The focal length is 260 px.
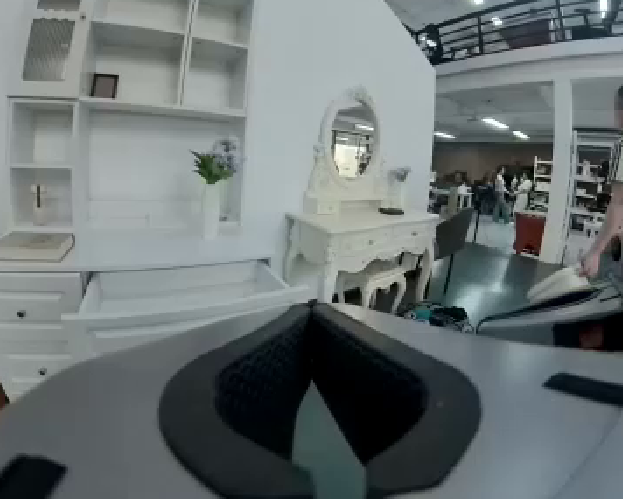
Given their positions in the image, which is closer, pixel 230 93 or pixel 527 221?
pixel 230 93

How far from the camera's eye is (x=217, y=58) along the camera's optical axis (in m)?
1.022

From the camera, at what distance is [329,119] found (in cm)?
149.3

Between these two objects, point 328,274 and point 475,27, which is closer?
point 328,274

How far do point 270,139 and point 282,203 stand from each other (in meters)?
0.389

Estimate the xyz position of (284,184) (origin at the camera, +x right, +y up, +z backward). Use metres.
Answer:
(-0.159, 0.376, -1.507)

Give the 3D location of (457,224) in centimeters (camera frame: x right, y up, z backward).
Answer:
(112.0, 14.8, -190.1)

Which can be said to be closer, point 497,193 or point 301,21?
point 301,21

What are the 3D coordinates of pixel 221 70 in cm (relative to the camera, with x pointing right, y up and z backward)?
(-45.9, 87.6, -107.4)

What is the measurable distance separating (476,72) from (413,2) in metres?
2.427

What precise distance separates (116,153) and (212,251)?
70.0cm

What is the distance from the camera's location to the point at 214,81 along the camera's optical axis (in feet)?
3.535

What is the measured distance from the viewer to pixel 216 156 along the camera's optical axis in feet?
2.694

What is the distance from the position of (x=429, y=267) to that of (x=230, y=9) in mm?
2055

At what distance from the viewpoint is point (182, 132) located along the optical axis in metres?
1.099

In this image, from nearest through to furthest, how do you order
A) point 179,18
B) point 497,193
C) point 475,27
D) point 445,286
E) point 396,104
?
point 179,18 < point 396,104 < point 445,286 < point 475,27 < point 497,193

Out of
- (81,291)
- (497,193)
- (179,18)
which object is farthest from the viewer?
(497,193)

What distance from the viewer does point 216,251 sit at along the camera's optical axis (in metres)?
0.871

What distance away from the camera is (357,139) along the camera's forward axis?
1746 millimetres

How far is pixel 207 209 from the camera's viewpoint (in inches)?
36.70

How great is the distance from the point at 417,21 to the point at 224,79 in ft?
17.765

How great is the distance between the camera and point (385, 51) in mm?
1605

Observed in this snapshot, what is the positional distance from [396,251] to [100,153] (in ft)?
5.428
